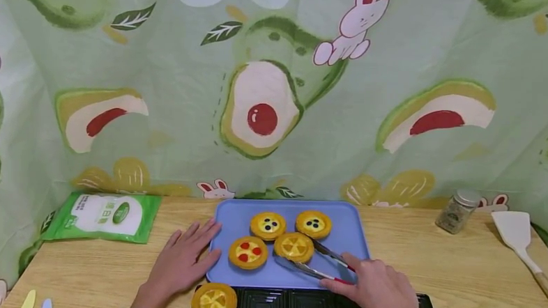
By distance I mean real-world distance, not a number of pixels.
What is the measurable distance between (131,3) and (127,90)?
0.17m

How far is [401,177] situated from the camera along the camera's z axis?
70.9 centimetres

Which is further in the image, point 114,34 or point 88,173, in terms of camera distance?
point 88,173

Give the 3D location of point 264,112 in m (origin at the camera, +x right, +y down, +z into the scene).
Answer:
(-0.016, -0.076, 0.560)

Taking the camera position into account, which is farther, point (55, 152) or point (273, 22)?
point (55, 152)

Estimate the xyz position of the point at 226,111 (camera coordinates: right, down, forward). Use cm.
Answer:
(-8.2, -8.0, 57.8)

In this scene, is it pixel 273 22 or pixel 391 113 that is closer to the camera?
pixel 273 22

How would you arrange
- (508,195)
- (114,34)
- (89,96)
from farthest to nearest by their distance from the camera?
(508,195) > (89,96) > (114,34)

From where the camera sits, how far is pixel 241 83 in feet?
1.76

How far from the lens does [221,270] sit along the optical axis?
0.62m

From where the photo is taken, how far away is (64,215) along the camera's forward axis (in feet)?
2.29

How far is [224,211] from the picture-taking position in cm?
73.7

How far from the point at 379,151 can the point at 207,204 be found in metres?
0.38

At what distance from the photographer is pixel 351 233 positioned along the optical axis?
27.01 inches

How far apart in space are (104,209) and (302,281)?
1.455 ft

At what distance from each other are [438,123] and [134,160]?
57.9 cm

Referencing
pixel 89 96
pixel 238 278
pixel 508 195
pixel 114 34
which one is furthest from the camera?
pixel 508 195

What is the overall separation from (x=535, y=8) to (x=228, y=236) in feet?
2.02

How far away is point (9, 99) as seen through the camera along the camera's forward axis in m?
0.52

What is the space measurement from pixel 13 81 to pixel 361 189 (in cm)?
67.0

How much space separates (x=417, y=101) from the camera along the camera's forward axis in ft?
1.83

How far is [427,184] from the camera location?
0.71 m

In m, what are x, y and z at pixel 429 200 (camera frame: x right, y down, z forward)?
(0.328, 0.109, 0.748)
